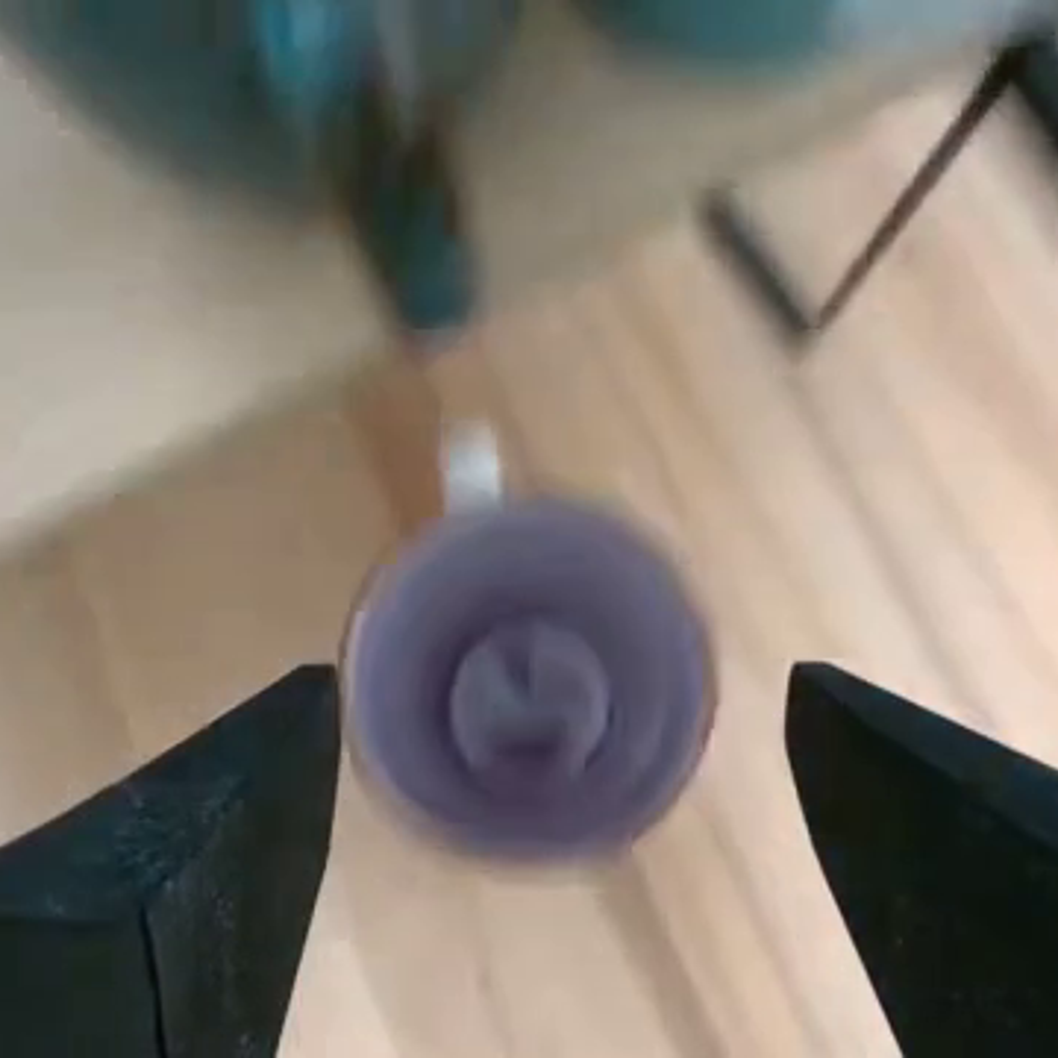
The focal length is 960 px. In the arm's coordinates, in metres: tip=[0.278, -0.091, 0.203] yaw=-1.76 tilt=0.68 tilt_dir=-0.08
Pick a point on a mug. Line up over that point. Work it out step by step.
Mug: pixel (527, 683)
Going straight down, the gripper lands at: (568, 771)
Offset right in the image: about -0.010 m
Offset up in the image: about 0.021 m
Image right, in the arm's axes = (cos(yaw), sin(yaw)) = (cos(-1.76), sin(-1.76)) = (-0.188, -0.982)
Image up, in the arm's axes = (-sin(yaw), cos(yaw)) = (0.982, -0.188)
Move = offset right * image right + offset up * image up = -0.010 * (-0.188, -0.982) + 0.021 * (0.982, -0.188) = (0.023, 0.006) m
Target = tip + move = (0.278, -0.091) + (0.023, 0.006) = (0.301, -0.085) m
Length of the move = sqrt(0.023^2 + 0.006^2) = 0.024 m
Already lined up (within 0.02 m)? 0.024 >= 0.02, so no
